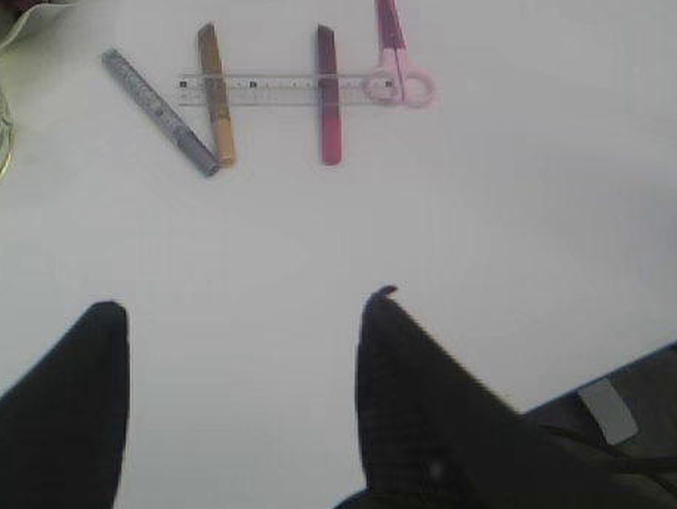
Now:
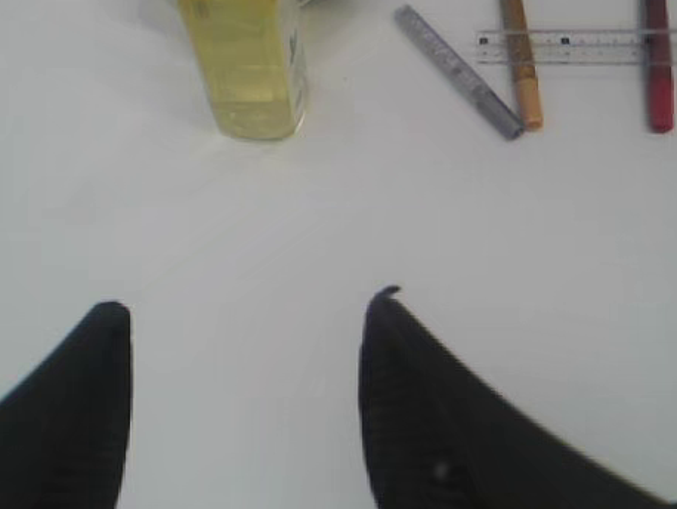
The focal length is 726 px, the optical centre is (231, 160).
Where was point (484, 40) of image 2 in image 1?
[183, 84]
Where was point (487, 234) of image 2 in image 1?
[187, 267]
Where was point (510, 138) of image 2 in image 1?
[208, 174]
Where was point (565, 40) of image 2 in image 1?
[253, 84]
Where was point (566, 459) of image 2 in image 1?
on the gripper
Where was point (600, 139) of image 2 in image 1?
[284, 173]
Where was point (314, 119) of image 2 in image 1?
[20, 163]
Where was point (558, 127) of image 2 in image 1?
[249, 163]
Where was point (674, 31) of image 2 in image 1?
[341, 76]
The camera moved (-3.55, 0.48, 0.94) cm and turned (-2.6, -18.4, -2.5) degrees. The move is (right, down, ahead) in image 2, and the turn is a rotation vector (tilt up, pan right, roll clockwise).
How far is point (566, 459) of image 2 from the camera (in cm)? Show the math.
In image 1: it moves with the camera, so can't triangulate
Estimated depth ≈ 7.5 cm
